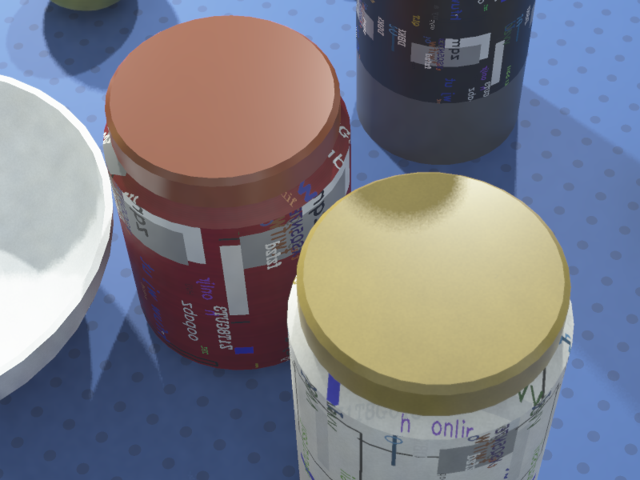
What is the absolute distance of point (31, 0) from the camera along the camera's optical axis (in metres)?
0.627

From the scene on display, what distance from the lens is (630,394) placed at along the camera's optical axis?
1.573 ft

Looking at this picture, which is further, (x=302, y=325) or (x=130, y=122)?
(x=130, y=122)

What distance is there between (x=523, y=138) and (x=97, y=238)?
0.201 metres

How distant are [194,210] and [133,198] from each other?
0.078 ft

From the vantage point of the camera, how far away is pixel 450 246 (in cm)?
34.3

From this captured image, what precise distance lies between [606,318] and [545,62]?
14.9 centimetres

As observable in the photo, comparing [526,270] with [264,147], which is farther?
[264,147]

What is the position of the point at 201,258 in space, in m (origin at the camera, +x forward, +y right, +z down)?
(0.426, -0.041, 0.007)

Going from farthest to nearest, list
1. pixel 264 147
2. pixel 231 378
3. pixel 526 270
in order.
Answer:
pixel 231 378 > pixel 264 147 > pixel 526 270

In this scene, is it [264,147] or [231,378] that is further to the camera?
[231,378]

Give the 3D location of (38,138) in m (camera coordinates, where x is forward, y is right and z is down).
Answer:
(0.522, -0.120, -0.043)

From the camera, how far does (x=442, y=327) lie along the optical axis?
327mm

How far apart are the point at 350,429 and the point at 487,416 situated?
0.125ft

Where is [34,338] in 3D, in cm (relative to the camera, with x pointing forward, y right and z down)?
(48.8, -11.4, 3.9)

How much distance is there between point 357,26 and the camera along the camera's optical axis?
0.531m

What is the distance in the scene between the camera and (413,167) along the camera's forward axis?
0.553m

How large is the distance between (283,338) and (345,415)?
0.454ft

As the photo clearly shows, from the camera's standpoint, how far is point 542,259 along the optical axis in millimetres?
340

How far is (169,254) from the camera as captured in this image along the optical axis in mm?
431

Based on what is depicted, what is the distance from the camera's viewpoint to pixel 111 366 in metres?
0.493

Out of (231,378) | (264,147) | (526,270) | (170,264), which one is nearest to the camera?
(526,270)

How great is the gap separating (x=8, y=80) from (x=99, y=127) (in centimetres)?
6.7
